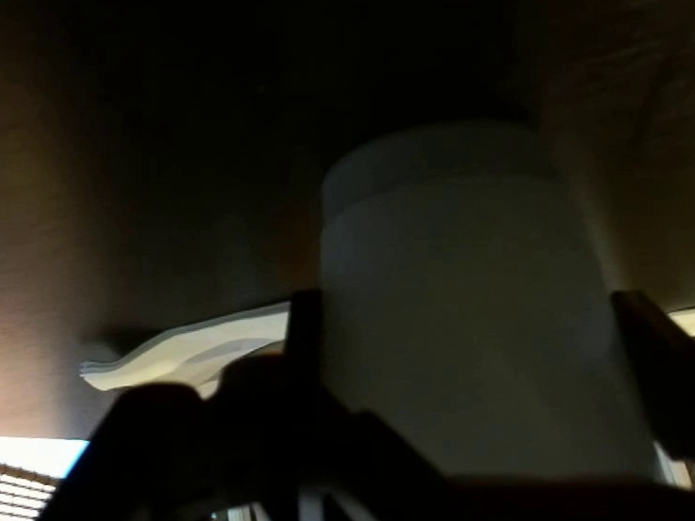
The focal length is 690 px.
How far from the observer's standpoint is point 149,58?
11.2 centimetres

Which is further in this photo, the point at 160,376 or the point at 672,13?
the point at 160,376

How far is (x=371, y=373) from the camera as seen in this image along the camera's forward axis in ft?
0.430

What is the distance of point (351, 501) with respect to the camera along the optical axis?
0.285 feet

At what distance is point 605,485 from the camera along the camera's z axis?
0.317 feet

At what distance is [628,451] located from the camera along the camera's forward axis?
0.125m

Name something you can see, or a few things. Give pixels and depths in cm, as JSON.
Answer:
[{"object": "cup", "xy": [469, 275], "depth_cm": 13.3}]

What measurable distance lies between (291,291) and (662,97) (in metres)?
0.149

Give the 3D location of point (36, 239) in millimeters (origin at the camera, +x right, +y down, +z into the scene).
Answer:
(-78, -5, 173)

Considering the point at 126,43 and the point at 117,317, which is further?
the point at 117,317

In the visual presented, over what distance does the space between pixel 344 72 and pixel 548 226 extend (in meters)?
0.053

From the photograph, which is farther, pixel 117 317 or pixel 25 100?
pixel 117 317

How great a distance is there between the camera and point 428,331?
13.0 centimetres

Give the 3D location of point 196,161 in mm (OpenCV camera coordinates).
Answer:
(-33, -22, 150)

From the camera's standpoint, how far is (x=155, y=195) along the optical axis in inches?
6.39

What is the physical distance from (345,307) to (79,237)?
0.256 ft

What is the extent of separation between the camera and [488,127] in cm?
15.5

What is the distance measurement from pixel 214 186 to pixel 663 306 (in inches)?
15.04
